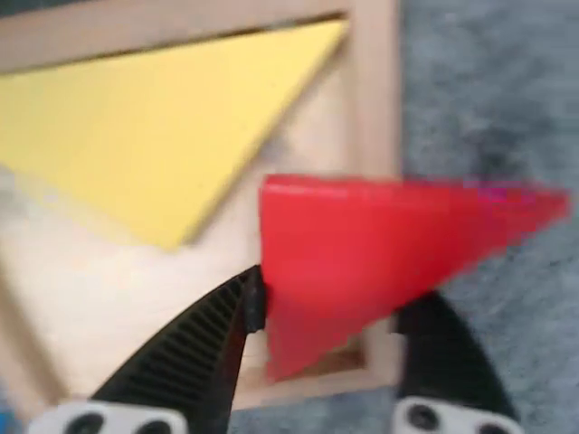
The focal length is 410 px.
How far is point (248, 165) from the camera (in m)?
0.10
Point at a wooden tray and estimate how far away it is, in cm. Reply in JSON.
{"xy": [371, 108], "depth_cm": 9.7}
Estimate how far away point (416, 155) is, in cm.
10.3
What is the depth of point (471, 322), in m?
0.13
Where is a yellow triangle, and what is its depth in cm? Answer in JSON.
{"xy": [155, 136], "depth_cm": 9.2}
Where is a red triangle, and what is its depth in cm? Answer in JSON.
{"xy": [362, 262], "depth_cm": 11.1}
